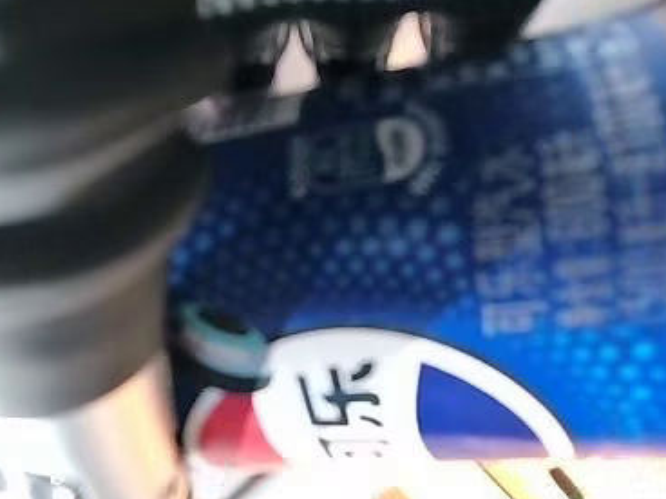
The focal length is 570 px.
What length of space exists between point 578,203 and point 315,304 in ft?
0.117

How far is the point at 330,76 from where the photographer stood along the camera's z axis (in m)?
0.114

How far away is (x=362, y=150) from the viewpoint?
0.275 feet

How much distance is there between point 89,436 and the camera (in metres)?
0.067

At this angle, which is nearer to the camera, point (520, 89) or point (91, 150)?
point (91, 150)

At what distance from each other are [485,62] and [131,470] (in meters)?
0.081

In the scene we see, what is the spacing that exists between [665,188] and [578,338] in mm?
19

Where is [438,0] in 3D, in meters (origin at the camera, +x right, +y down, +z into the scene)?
(0.014, -0.034, 0.088)

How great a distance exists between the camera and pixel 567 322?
73 mm

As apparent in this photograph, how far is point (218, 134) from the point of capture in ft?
0.328

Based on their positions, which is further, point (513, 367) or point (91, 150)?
point (513, 367)

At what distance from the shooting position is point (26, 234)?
1.94 inches

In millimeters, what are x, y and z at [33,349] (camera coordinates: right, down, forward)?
(-32, 10, 56)

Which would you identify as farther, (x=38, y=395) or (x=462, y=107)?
(x=462, y=107)

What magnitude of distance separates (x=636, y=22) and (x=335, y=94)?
43 millimetres

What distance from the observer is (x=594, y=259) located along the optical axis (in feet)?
0.239

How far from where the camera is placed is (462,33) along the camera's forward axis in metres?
0.101

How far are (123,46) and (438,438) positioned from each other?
66mm

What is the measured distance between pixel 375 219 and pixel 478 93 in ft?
0.071

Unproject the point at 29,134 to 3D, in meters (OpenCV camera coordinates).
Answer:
(-0.025, -0.009, 0.045)

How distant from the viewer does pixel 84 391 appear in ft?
0.204
